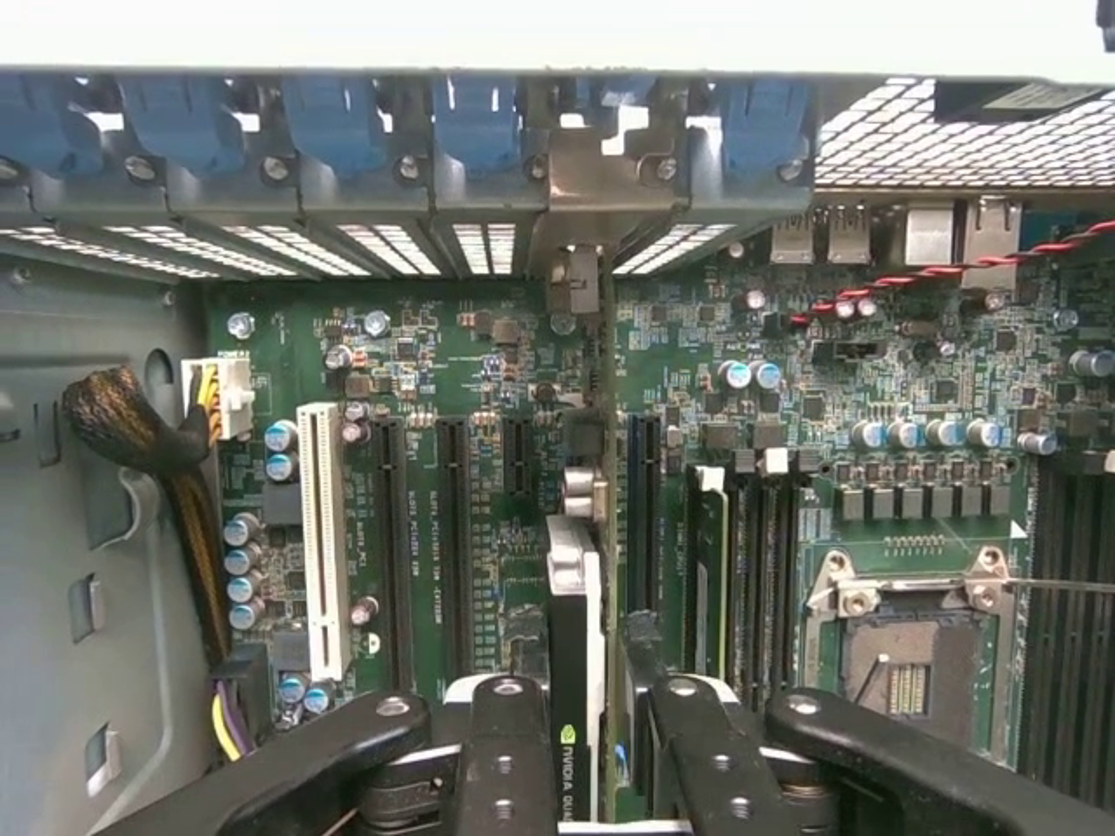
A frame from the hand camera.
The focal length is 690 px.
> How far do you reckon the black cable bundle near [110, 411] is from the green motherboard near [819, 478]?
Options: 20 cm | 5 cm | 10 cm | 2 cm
20 cm
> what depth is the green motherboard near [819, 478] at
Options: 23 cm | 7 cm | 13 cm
23 cm
